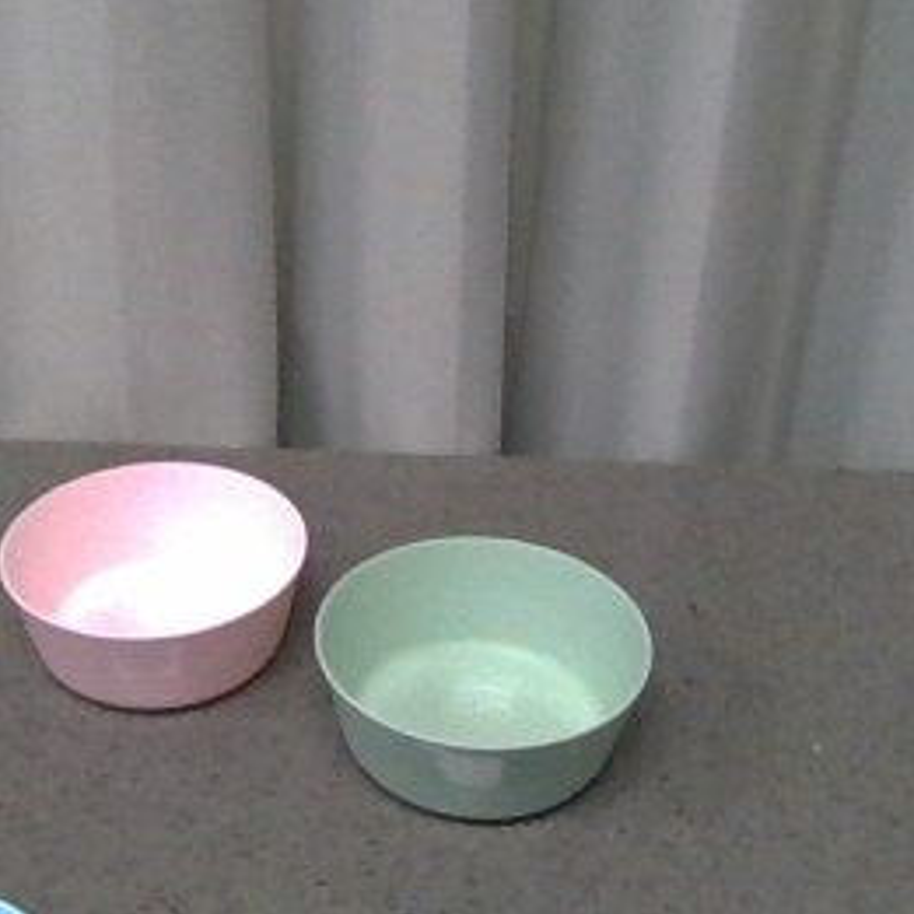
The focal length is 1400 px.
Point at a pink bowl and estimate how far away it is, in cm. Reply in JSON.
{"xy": [148, 579], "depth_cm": 60.0}
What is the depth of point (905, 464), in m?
0.72
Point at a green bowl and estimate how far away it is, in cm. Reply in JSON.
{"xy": [485, 660], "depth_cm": 54.5}
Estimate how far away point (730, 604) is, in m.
0.59
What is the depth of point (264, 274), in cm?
68.9
